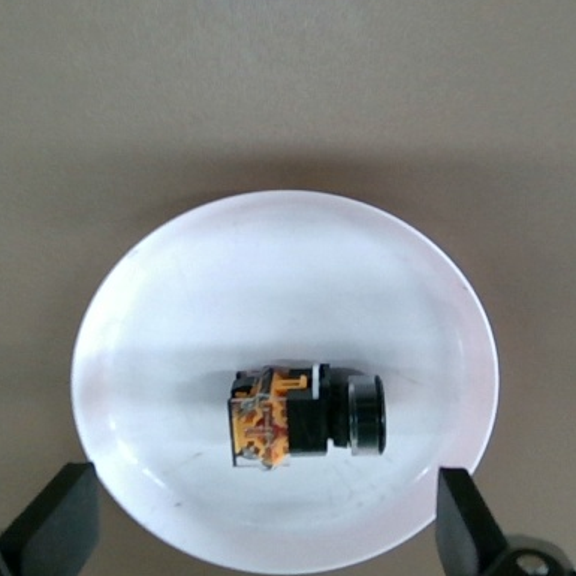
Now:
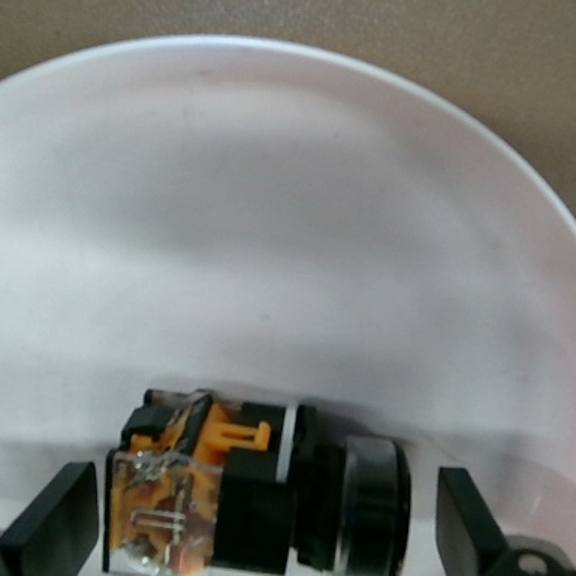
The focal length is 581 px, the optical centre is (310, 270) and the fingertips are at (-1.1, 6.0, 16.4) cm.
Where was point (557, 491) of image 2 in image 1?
[470, 383]
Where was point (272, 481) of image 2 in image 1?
[311, 399]
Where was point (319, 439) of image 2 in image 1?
[332, 378]
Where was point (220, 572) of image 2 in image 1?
[293, 456]
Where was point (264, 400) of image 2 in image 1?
[300, 366]
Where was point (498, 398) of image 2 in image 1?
[428, 341]
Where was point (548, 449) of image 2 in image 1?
[460, 362]
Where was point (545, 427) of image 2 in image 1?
[456, 350]
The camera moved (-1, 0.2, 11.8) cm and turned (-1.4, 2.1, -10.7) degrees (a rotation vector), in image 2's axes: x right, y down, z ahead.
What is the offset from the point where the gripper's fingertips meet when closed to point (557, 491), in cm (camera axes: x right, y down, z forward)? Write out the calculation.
In image 1: (470, 383)
Lens distortion: small
Corrected for the turn = (470, 383) rotated by (1.4, -2.1, 10.7) degrees = (425, 393)
Disparity in x = 425 − 557 = -132 px
Pixels from centre = 425 − 310 = 115 px
Depth = (focal length × move right − pixels from centre × move ahead) / disparity = (581 × (-1) − 115 × 11.8) / (-132) = (-581 − 1357) / (-132) = -1938 / (-132) = 14.7 cm
Right of the camera = (x − centre x) × depth / focal length = (557 − 310) × 14.7 / 581 = 6.2 cm
Down from the camera = (y − centre y) × depth / focal length = (491 − 270) × 14.7 / 581 = 5.6 cm
Offset = (right, down, depth) − fingertips = (6.2, 5.6, 14.7) − (-1.1, 6.0, 16.4) = (7.3, -0.4, -1.7) cm
Would closing now pinch that exact spot? no
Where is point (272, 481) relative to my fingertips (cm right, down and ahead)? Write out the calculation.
In image 1: (311, 399)
Lens distortion: small
Corrected for the turn = (311, 399) rotated by (1.4, -2.1, 10.7) degrees = (267, 380)
Disparity in y = 380 − 481 = -101 px
Pixels from centre = 380 − 270 = 110 px
Depth = (focal length × move down − pixels from centre × move ahead) / disparity = (581 × 0.2 − 110 × 11.8) / (-101) = (116.2 − 1298) / (-101) = -1181.8 / (-101) = 11.7 cm
Right of the camera = (x − centre x) × depth / focal length = (272 − 310) × 11.7 / 581 = -0.8 cm
Down from the camera = (y − centre y) × depth / focal length = (481 − 270) × 11.7 / 581 = 4.2 cm
Offset = (right, down, depth) − fingertips = (-0.8, 4.2, 11.7) − (-1.1, 6.0, 16.4) = (0.3, -1.8, -4.7) cm
Would closing now pinch that exact spot? no
